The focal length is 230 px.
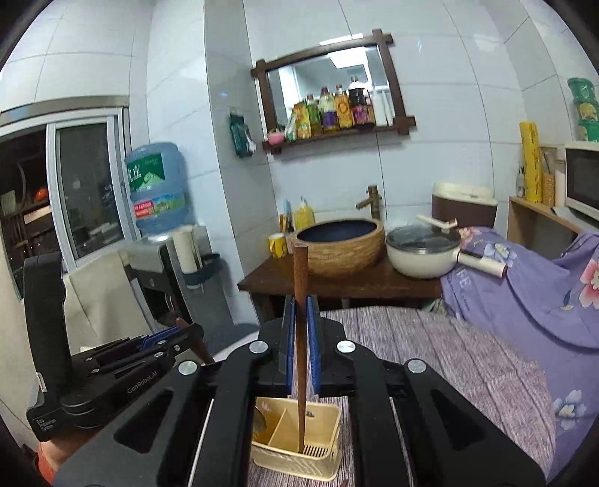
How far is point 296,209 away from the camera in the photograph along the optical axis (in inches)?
49.14

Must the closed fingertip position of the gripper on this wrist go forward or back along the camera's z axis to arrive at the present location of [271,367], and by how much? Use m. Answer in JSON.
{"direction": "back", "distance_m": 0.058}

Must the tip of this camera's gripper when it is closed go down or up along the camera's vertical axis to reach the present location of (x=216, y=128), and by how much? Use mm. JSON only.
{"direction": "up", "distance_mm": 511}

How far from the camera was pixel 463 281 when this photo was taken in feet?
1.969

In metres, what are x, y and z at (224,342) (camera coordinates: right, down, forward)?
(-0.346, 0.463, 0.949)

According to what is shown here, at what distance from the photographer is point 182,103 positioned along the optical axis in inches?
33.02

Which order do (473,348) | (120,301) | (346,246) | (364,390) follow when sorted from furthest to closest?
(120,301) > (346,246) > (473,348) > (364,390)

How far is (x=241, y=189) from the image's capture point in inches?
39.59

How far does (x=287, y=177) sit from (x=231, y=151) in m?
0.361

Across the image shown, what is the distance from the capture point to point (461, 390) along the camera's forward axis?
277mm

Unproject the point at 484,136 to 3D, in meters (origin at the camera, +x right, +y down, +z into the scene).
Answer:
(0.885, -0.502, 0.749)

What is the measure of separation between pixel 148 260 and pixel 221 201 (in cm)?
40.5

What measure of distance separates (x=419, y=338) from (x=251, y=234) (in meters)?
0.839

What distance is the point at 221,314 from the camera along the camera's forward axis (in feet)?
3.532

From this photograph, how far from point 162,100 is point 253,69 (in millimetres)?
538

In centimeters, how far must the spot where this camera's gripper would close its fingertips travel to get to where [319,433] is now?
24.0

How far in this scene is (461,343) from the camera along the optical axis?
15.24 inches

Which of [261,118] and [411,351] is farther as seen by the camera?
[261,118]

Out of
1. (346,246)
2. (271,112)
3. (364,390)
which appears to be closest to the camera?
(364,390)

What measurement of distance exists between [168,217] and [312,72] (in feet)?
3.293

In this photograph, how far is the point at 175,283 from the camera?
32.53 inches

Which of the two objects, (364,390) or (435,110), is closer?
(364,390)

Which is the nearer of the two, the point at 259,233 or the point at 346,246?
the point at 346,246

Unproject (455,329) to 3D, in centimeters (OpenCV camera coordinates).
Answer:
(37.7, 21.2, 43.6)

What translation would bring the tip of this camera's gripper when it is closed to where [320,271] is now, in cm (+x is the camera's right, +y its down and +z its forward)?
(7.5, 7.3, 70.8)

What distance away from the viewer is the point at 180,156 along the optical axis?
92.4 centimetres

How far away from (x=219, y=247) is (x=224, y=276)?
149mm
